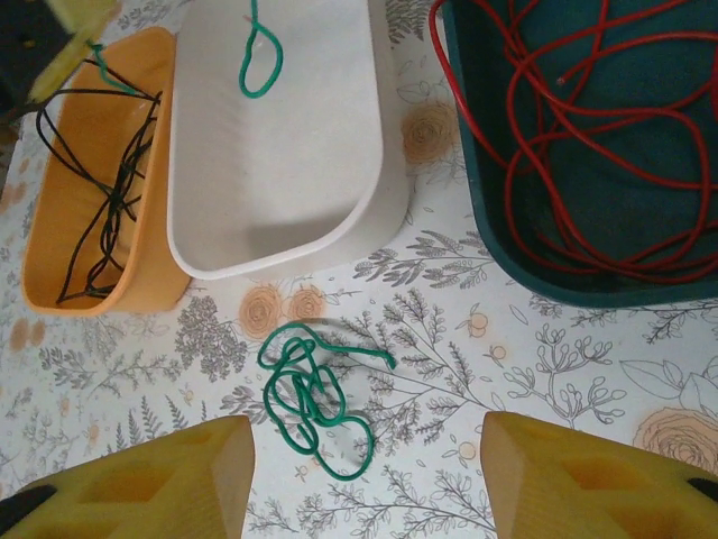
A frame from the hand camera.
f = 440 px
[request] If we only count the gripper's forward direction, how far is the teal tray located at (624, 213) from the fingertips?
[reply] 13.7cm
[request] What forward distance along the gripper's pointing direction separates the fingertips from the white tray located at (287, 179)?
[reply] 26.3cm
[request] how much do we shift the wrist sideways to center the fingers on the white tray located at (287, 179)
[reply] Left 5.6cm
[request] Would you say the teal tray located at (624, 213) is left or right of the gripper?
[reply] Right
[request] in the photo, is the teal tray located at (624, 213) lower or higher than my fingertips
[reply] Higher
